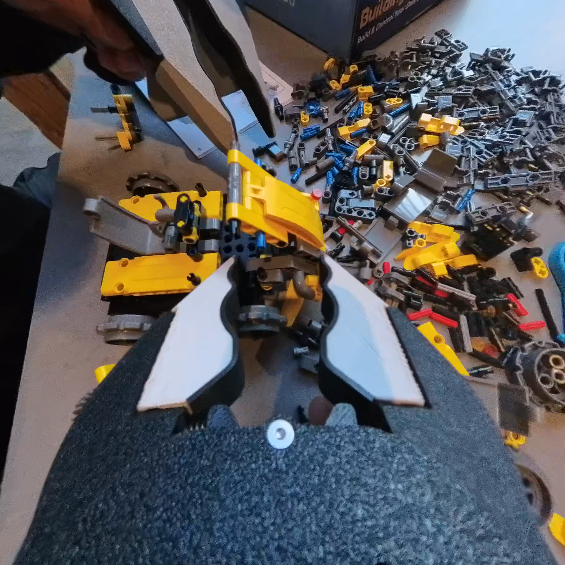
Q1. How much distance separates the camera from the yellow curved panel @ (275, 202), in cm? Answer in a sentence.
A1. The distance from the camera to the yellow curved panel @ (275, 202) is 11.9 centimeters.

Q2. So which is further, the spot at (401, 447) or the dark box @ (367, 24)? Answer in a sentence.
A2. In this photo, of the spot at (401, 447) and the dark box @ (367, 24), the more distant one is the dark box @ (367, 24).

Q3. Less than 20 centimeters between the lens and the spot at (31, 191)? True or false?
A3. false

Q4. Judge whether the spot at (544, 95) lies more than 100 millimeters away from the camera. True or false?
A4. true

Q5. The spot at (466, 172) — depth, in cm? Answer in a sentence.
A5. The depth of the spot at (466, 172) is 18.5 centimeters.

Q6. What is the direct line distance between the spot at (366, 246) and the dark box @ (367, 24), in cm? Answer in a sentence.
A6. Measured in 3D, the distance from the spot at (366, 246) to the dark box @ (367, 24) is 23.5 centimeters.

